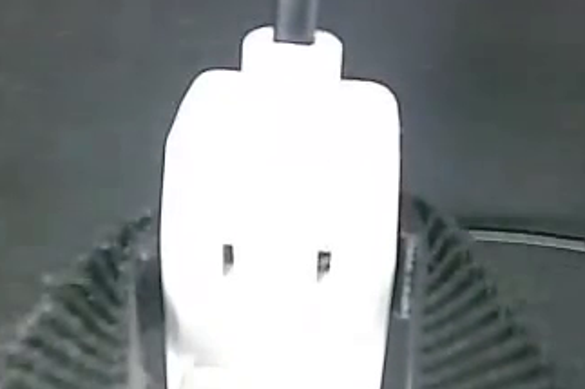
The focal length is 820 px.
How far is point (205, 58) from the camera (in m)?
0.191
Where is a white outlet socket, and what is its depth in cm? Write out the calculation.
Pixel: (279, 241)
Endpoints: (162, 294), (390, 299)
Size in pixels = √((390 − 162)² + (299 − 294)²) = 228 px
Real size ≈ 3.3 cm
Depth = focal length × real size / size in pixels = 820 × 3.3 / 228 = 11.9 cm
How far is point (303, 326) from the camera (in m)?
0.118
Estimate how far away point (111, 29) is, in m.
0.188
